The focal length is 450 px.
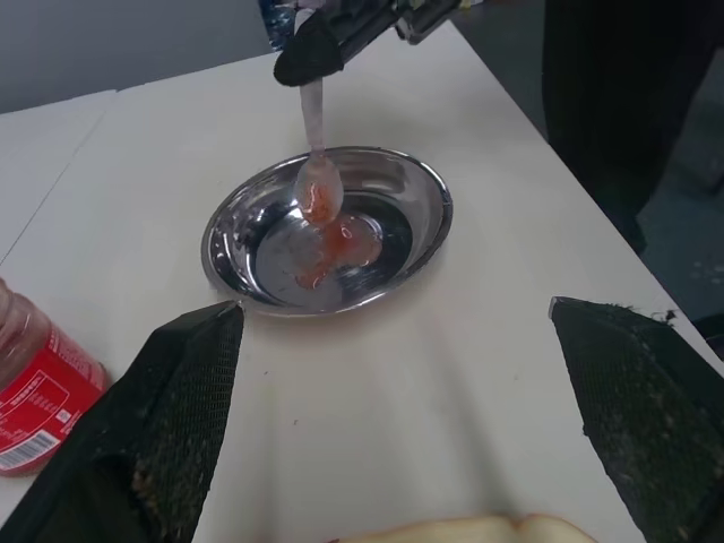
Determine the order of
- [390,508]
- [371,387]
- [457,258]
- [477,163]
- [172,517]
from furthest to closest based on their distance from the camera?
1. [477,163]
2. [457,258]
3. [371,387]
4. [390,508]
5. [172,517]

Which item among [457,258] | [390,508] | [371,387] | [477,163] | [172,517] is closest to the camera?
[172,517]

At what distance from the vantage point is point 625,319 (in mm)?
78

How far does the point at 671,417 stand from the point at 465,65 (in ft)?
1.364

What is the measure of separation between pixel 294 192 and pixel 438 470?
6.81 inches

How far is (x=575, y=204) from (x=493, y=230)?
0.166ft

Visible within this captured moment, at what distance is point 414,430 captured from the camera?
182 mm

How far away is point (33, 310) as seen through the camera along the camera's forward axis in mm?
185

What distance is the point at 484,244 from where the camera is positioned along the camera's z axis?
0.245 metres

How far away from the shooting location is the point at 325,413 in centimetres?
19.5

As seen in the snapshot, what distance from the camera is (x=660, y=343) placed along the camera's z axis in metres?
0.069

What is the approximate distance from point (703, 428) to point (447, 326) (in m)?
0.155

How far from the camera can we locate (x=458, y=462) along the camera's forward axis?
17.0 cm

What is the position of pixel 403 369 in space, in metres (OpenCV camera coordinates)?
(0.019, 0.042, 0.202)

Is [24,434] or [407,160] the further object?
[407,160]

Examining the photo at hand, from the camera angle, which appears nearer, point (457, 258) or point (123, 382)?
point (123, 382)

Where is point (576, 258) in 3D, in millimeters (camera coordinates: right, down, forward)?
(110, -9, 227)

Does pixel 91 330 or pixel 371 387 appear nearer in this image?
pixel 371 387

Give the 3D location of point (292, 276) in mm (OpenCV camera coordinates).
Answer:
(-38, 1, 250)

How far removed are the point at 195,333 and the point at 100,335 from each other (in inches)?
8.57

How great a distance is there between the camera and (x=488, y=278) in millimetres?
228

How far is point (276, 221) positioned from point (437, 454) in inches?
6.73

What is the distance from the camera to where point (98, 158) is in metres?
0.428
